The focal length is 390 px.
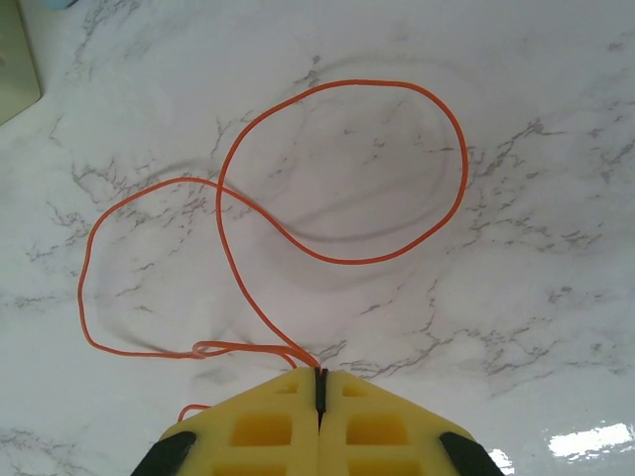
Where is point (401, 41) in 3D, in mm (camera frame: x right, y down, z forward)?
(34, -81, 158)

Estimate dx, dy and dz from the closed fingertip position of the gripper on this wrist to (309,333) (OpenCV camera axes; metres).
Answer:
(-0.004, 0.005, 0.076)

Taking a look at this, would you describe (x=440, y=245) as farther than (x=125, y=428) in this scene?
No

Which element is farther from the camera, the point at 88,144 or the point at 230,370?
the point at 88,144

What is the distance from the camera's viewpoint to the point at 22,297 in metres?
0.22

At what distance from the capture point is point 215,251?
18.4cm

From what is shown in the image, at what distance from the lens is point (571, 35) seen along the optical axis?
140mm

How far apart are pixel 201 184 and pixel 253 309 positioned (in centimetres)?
6.4

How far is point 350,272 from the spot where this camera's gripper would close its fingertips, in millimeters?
76

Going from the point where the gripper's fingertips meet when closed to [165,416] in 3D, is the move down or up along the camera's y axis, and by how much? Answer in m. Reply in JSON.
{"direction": "down", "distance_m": 0.052}

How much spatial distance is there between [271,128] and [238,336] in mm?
96

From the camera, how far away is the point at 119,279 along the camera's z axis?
202 mm

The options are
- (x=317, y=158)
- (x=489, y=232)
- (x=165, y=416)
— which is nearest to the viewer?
(x=489, y=232)

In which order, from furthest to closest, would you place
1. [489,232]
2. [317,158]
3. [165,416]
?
1. [165,416]
2. [317,158]
3. [489,232]

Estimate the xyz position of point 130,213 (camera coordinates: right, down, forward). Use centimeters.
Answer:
(-9.6, -1.4, 20.0)

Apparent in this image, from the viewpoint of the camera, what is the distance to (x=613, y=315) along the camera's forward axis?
135 millimetres

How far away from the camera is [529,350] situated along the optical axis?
14.3cm

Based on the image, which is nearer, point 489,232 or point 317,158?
point 489,232

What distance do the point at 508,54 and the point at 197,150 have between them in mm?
138

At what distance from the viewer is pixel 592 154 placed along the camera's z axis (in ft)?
0.45

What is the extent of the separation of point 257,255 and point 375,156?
0.222 feet

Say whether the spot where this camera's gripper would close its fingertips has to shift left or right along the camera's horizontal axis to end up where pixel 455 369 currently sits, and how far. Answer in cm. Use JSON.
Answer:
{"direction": "right", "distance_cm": 5.3}

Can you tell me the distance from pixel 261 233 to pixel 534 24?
0.14 metres

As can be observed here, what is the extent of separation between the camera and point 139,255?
0.20 m

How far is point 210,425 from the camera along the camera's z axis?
67 millimetres

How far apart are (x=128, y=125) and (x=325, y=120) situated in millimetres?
106

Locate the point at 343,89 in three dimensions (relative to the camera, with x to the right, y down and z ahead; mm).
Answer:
(11, -64, 166)
